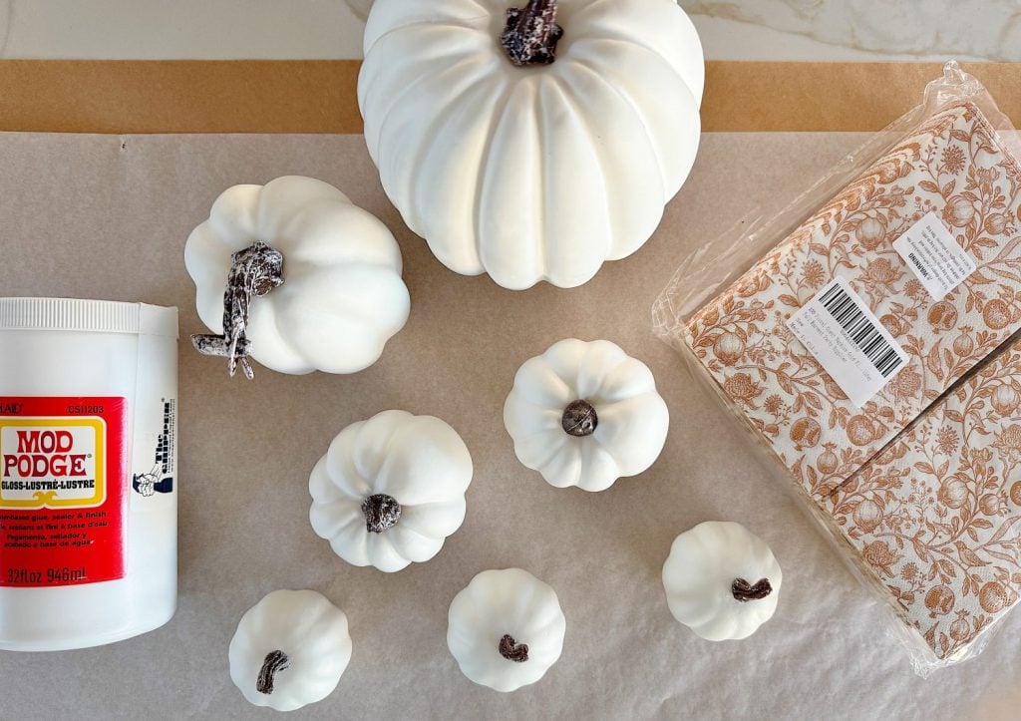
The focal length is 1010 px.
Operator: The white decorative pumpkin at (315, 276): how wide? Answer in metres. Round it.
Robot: 0.10 m
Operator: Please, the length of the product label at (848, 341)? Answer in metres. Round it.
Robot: 0.05 m
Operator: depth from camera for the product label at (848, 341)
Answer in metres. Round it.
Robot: 0.46 m
